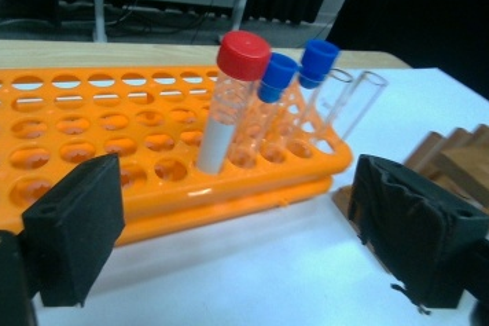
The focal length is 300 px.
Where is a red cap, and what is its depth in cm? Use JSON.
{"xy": [243, 54], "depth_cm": 11.4}
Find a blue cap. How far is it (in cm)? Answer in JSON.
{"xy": [282, 66], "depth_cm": 13.4}
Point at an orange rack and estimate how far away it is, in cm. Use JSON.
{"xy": [25, 121], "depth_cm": 16.9}
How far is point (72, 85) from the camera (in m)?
0.210
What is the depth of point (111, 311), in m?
0.152
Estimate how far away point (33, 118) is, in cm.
17.0
